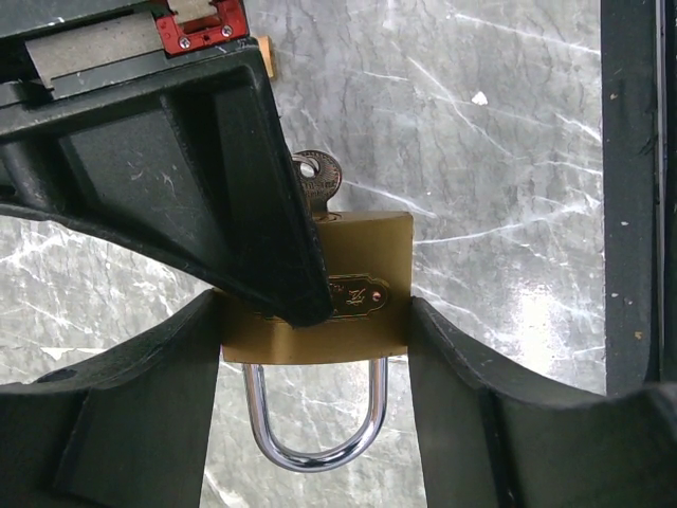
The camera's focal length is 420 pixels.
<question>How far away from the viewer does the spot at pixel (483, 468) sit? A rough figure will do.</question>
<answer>Estimated at 7 cm.</answer>
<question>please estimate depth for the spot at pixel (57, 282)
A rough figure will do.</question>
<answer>It's about 34 cm away.</answer>
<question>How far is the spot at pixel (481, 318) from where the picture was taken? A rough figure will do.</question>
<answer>Roughly 27 cm.</answer>
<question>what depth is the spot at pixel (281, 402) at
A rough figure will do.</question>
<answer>30 cm or so.</answer>
